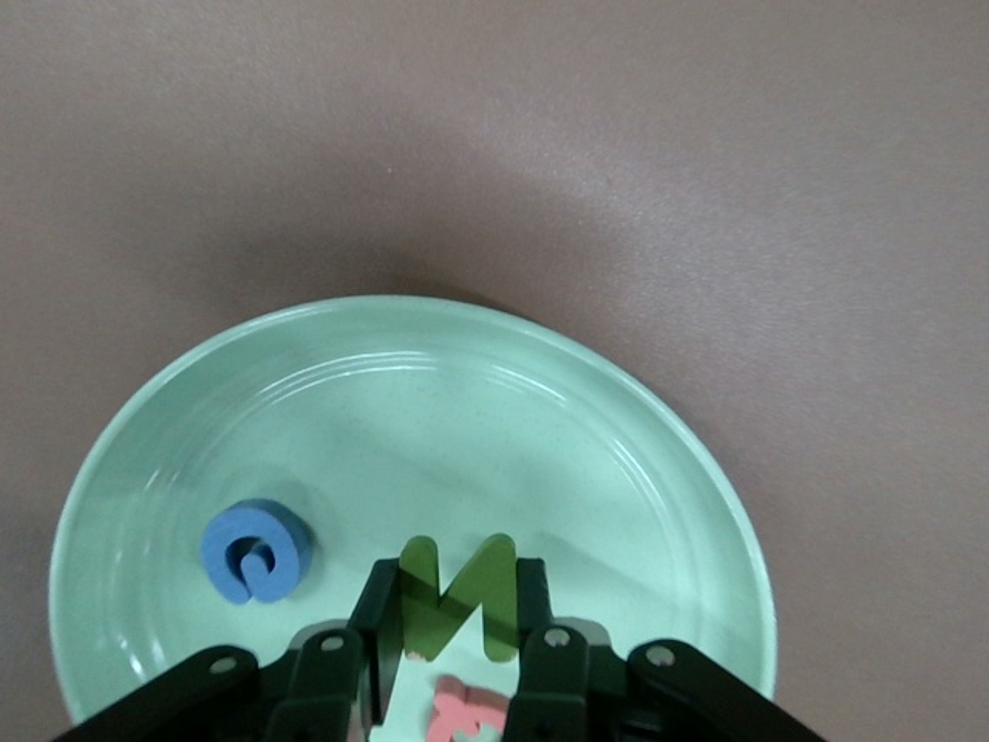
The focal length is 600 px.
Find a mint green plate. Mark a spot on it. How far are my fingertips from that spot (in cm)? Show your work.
Where the fingertips would meet: pixel (458, 591), depth ~ 16.4 cm
Mint green plate: pixel (396, 418), depth ~ 17.2 cm
Forward = object depth - fingertip depth = 17.2 - 16.4 = 0.8 cm
Right of the fingertips ~ -1.8 cm
Down from the fingertips ~ -4.7 cm
Distance = sqrt(forward**2 + right**2 + down**2) = sqrt(0.8**2 + (-1.8)**2 + (-4.7)**2) = 5.1 cm
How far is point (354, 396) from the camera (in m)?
0.171
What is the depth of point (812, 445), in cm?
17.0
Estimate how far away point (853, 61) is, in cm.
15.0
